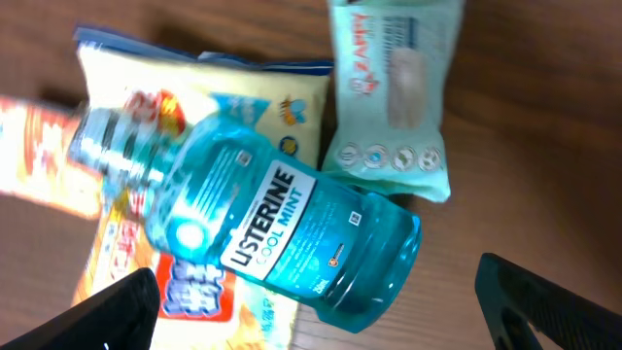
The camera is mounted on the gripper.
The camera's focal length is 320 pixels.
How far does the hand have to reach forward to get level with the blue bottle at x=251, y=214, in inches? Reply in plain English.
Along the gripper's pointing direction, the blue bottle at x=251, y=214 lies ahead of the fingertips by 1.8 in.

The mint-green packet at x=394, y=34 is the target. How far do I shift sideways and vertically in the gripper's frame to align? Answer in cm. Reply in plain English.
To line the gripper up with the mint-green packet at x=394, y=34 in its own frame, it should move 4.4 cm right and 6.9 cm up.

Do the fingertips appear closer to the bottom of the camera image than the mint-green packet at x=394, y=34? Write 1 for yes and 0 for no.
1.

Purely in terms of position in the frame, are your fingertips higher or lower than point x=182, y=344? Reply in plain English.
In the frame, the fingertips appear higher than point x=182, y=344.

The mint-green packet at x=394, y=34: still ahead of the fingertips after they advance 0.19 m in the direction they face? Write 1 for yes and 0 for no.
0

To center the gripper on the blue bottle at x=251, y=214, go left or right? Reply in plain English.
To bring the tool in line with the blue bottle at x=251, y=214, nudge it left.

